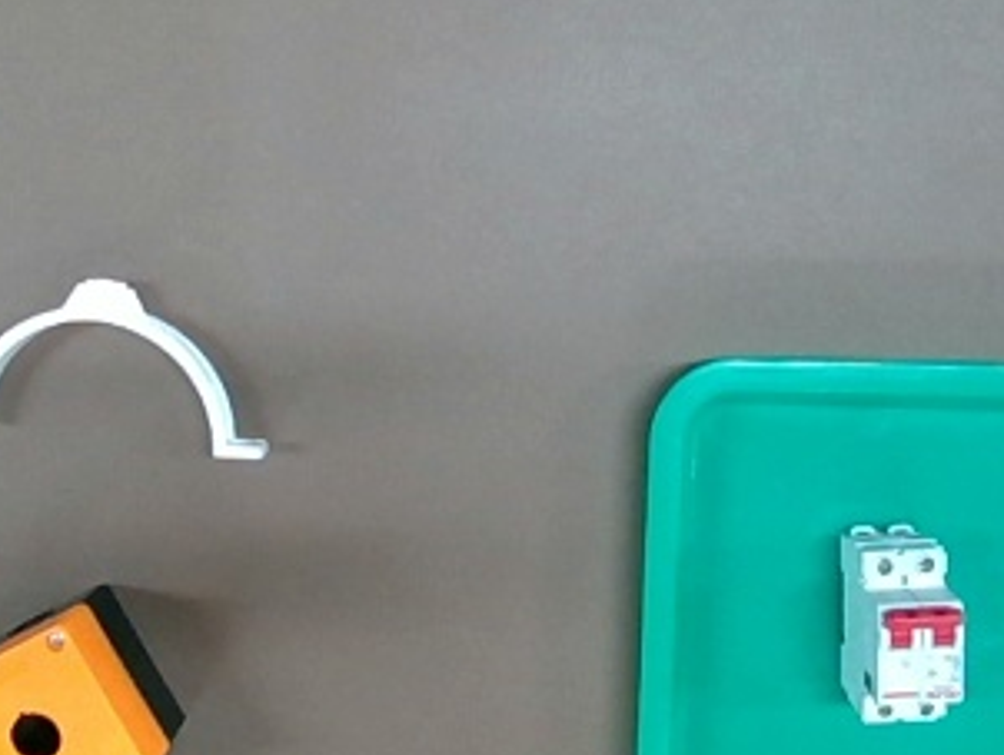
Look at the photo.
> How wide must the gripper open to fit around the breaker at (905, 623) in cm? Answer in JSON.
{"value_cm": 5.4}
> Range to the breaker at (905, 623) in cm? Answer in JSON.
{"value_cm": 52.1}
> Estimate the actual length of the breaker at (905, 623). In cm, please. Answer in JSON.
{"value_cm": 8.2}
